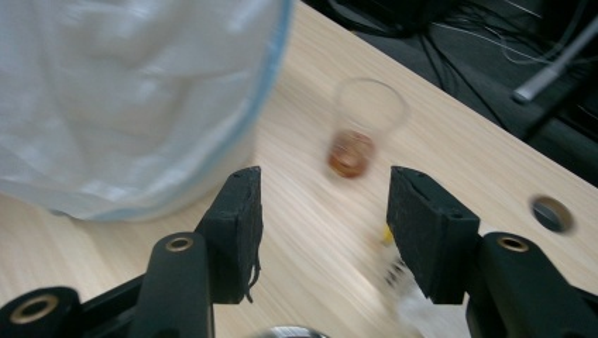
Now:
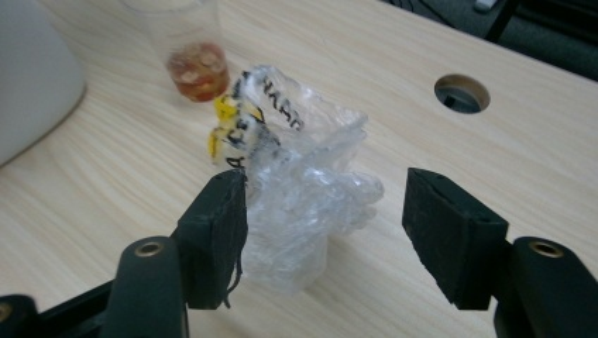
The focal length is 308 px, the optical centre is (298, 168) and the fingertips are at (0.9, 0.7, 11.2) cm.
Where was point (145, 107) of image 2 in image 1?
[302, 172]
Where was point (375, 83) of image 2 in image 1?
[482, 190]
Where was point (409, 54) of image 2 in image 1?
[507, 169]
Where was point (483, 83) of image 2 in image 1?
[568, 208]
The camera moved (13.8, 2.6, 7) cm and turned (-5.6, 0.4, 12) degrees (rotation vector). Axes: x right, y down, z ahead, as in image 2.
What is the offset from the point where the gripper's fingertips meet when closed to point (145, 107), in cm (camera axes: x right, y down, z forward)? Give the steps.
In image 1: (302, 172)
Lens distortion: small
With the camera's turn undone = (302, 172) rotated by (5.6, -0.4, -12) degrees = (297, 141)
Parallax in x = 297 − 145 = 152 px
Pixels from centre = 297 − 298 = -1 px
Depth = (focal length × move right − pixels from centre × move ahead) ÷ parallax = (308 × 13.8 − (-1) × 7) ÷ 152 = (4250.4 − (-7)) ÷ 152 = 4257.4 ÷ 152 = 28.0 cm
Right of the camera = (x − centre x) × depth ÷ focal length = (145 − 298) × 28.0 ÷ 308 = -13.9 cm
Down from the camera = (y − centre y) × depth ÷ focal length = (107 − 168) × 28.0 ÷ 308 = -5.5 cm
Offset = (right, down, depth) − fingertips = (-13.9, -5.5, 28.0) − (0.9, 0.7, 11.2) = (-14.8, -6.2, 16.8) cm
Between the fingers? no
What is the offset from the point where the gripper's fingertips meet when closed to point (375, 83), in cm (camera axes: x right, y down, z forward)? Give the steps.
In image 1: (482, 190)
Lens distortion: small
With the camera's turn undone = (482, 190) rotated by (5.6, -0.4, -12) degrees = (477, 122)
Parallax in x = 477 − 375 = 102 px
Pixels from centre = 477 − 298 = 179 px
Depth = (focal length × move right − pixels from centre × move ahead) ÷ parallax = (308 × 13.8 − 179 × 7) ÷ 102 = (4250.4 − 1253) ÷ 102 = 2997.4 ÷ 102 = 29.4 cm
Right of the camera = (x − centre x) × depth ÷ focal length = (375 − 298) × 29.4 ÷ 308 = 7.3 cm
Down from the camera = (y − centre y) × depth ÷ focal length = (83 − 168) × 29.4 ÷ 308 = -8.1 cm
Offset = (right, down, depth) − fingertips = (7.3, -8.1, 29.4) − (0.9, 0.7, 11.2) = (6.4, -8.8, 18.2) cm
Between the fingers? no
